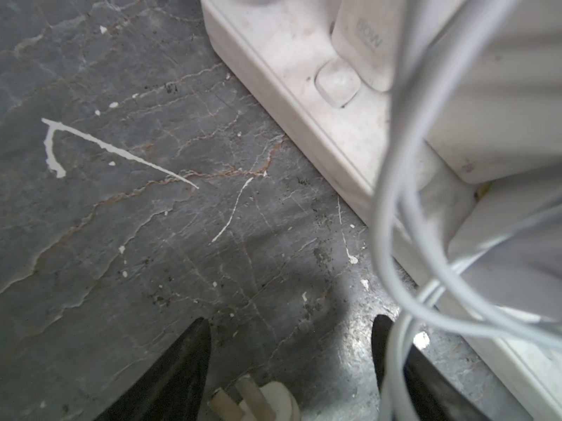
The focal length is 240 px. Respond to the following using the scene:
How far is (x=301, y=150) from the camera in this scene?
0.113 meters

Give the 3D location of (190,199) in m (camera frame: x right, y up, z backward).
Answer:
(-0.041, 0.005, -0.109)

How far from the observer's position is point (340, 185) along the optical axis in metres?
0.104

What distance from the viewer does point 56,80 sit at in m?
0.106

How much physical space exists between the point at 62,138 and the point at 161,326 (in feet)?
0.284

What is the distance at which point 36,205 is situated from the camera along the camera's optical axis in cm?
10.3

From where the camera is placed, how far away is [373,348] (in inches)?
3.65

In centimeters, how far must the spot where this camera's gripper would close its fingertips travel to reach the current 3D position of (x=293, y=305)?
1.5

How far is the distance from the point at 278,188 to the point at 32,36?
126 millimetres

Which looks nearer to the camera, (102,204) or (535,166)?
(535,166)

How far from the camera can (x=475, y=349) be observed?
112 mm

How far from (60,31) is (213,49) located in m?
0.067

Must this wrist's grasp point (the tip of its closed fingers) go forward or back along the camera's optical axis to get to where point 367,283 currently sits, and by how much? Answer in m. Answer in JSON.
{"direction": "forward", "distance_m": 0.018}

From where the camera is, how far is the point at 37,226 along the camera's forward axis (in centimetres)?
10.2

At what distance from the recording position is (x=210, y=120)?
0.112 m

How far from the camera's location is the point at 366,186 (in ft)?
0.298

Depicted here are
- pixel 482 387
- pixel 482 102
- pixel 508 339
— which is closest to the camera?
pixel 482 102

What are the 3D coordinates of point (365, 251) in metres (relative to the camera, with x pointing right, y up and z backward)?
(0.042, -0.018, -0.115)

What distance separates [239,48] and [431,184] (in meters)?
0.091

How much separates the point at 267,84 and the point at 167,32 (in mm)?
62

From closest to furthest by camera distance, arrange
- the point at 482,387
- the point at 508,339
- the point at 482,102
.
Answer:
the point at 482,102, the point at 508,339, the point at 482,387

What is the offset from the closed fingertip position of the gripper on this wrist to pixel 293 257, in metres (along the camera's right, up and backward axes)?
(0.002, 0.026, -0.015)

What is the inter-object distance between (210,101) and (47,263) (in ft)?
0.303

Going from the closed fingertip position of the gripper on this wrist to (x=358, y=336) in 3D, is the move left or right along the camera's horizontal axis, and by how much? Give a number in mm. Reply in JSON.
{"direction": "right", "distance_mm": 33}

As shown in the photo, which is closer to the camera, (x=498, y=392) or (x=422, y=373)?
(x=422, y=373)

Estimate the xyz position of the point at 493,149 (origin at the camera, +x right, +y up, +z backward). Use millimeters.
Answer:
(68, 18, -71)
